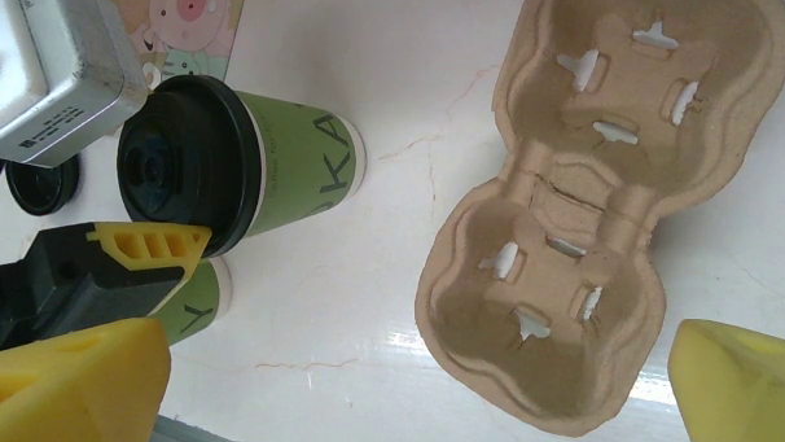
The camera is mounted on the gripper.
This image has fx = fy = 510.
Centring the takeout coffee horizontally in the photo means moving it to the right.
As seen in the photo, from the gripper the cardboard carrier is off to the right.
